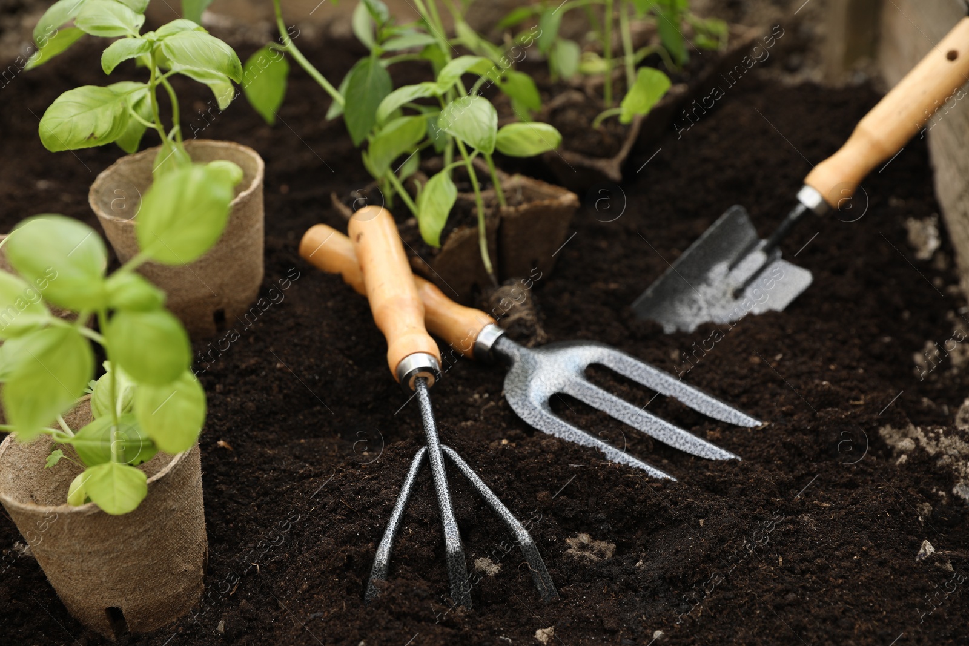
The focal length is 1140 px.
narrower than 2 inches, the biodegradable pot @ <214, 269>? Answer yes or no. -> No
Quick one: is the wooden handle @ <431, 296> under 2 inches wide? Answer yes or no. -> Yes
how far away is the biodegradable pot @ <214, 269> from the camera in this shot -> 22.4 inches
